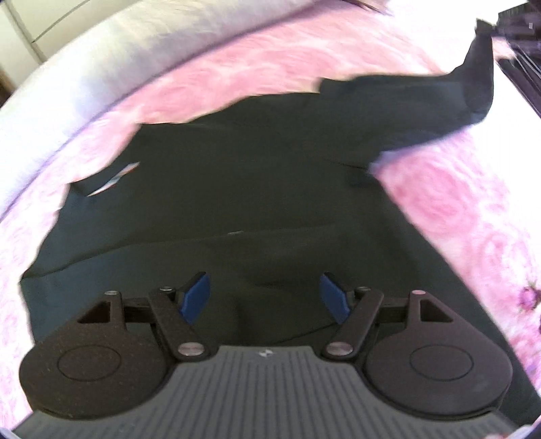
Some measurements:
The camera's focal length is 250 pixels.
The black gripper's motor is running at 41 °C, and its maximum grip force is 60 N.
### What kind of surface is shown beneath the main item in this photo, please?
A pink and white floral bedspread

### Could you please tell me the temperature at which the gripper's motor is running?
The gripper's motor is running at 41 °C.

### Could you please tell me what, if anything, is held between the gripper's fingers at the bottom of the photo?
Nothing, its fingers are apart

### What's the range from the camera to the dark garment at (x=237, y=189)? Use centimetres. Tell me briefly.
Roughly 25.6cm from the viewpoint.

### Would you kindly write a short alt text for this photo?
A dark long-sleeved garment is spread out on pink floral bedding in front of a black gripper with blue fingertips.

